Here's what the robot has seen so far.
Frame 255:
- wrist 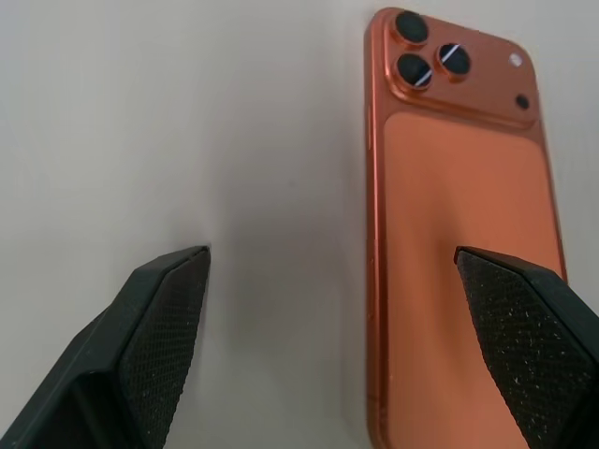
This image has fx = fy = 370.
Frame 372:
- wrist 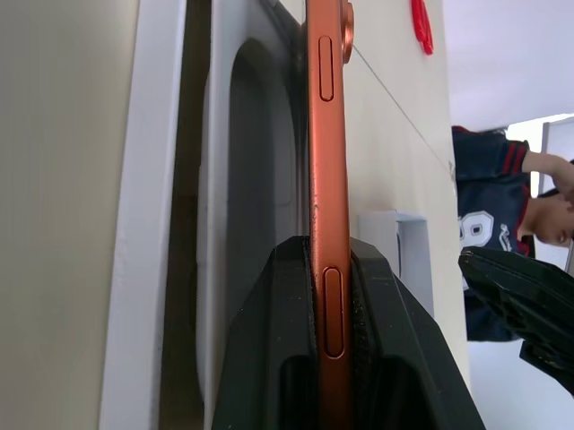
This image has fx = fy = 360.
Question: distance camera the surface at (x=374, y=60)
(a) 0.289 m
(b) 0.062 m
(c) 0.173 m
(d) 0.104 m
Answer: (a)

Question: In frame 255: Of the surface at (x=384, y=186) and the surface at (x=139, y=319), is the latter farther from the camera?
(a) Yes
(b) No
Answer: (b)

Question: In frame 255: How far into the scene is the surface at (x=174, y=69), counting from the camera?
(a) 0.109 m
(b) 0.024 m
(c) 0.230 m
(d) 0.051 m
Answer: (a)

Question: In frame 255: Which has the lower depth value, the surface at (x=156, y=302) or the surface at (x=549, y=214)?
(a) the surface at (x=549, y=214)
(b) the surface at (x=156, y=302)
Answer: (b)

